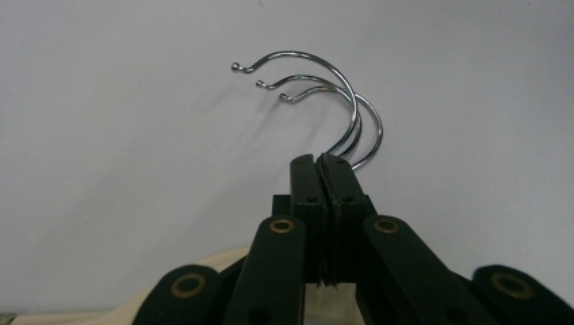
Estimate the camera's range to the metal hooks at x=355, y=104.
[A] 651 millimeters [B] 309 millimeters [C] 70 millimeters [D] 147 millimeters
D

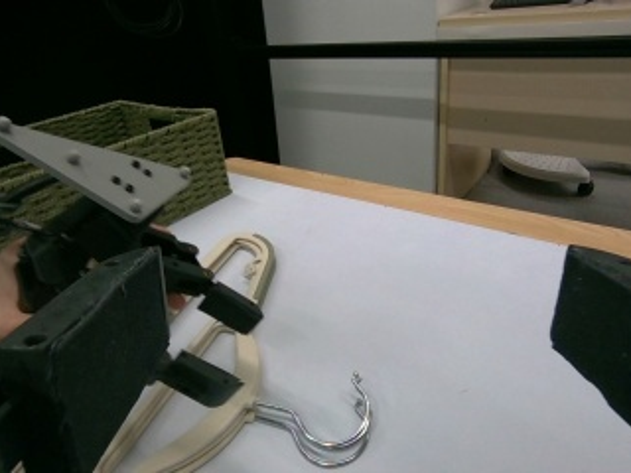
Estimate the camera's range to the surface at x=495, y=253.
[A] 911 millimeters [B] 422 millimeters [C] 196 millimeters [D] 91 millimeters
B

